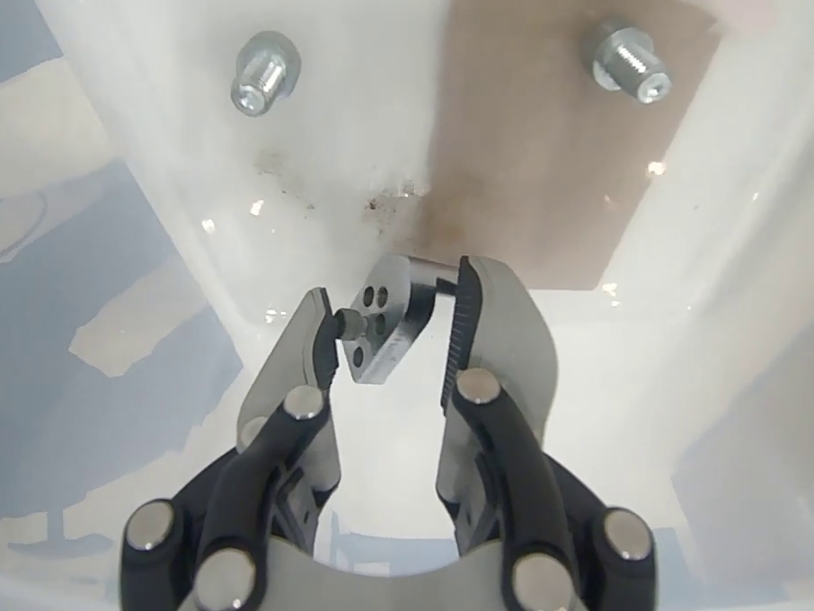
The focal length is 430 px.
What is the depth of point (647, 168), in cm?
11.5
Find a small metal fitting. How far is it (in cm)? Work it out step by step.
Location: (270, 59)
Edges: (233, 102), (292, 44)
Apparent span = √((292 - 233)² + (102 - 44)²) = 83 px
Physical span ≈ 1.8 cm
Depth = focal length × physical span / apparent span = 430 × 1.8 / 83 = 9.3 cm
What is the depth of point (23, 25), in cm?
7.9
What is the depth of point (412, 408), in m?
0.206
